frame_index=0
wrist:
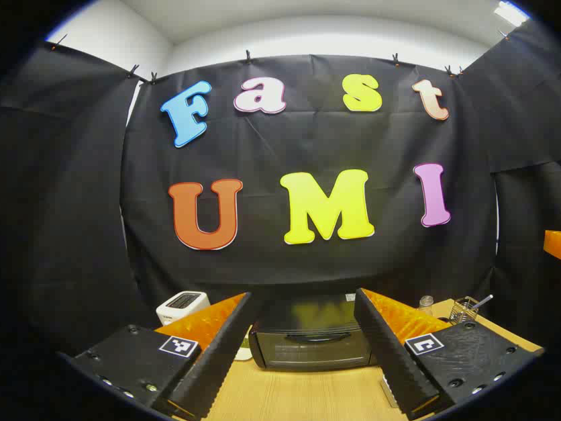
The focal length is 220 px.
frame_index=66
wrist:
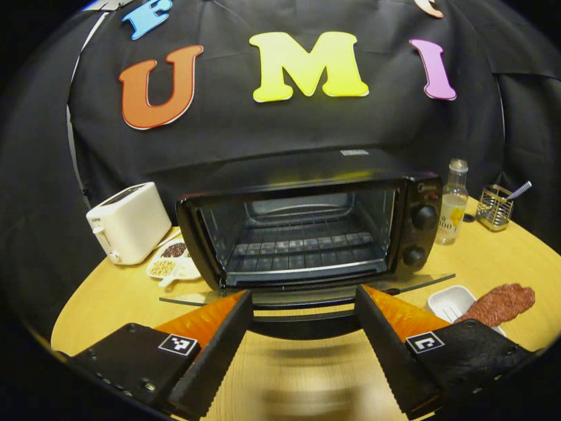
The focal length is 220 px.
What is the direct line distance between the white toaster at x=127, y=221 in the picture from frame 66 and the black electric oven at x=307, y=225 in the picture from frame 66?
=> Straight line: 393 millimeters.
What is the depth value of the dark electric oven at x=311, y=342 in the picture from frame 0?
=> Estimated at 358 millimeters.
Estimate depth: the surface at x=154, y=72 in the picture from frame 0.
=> Close to 831 millimeters.
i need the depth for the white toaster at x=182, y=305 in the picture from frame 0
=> Roughly 562 millimeters.
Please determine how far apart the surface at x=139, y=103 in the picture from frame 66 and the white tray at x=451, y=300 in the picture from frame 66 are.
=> I get 880 millimeters.
